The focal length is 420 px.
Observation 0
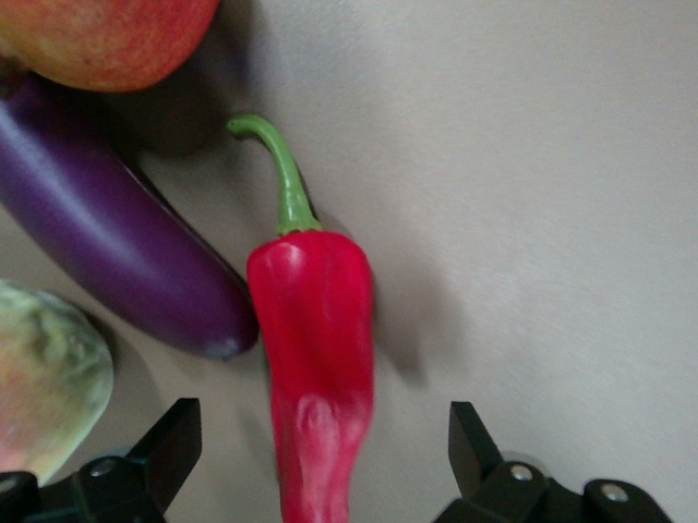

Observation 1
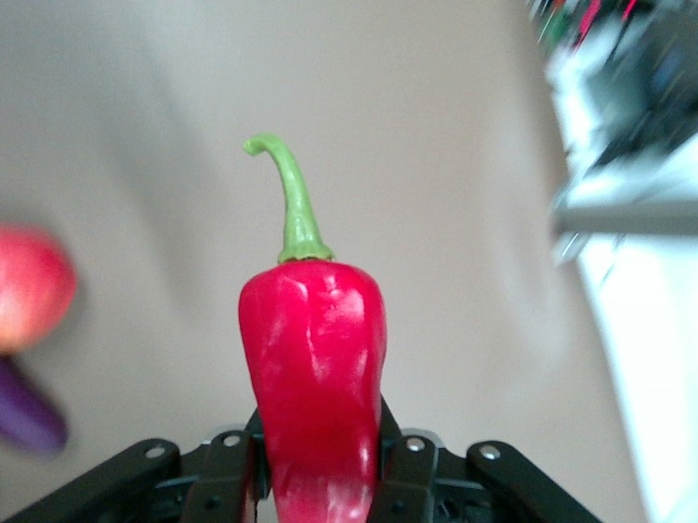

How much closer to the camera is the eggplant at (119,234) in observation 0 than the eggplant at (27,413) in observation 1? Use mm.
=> 175 mm
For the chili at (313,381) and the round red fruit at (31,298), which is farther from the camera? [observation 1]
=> the round red fruit
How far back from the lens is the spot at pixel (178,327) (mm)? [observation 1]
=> 361 mm
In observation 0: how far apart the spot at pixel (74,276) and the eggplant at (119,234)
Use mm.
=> 24 mm
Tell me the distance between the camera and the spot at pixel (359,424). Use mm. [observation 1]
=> 112 mm
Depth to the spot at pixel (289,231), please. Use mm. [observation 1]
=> 129 mm
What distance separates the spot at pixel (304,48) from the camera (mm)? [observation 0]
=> 150 mm
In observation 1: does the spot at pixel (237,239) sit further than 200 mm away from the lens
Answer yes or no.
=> yes
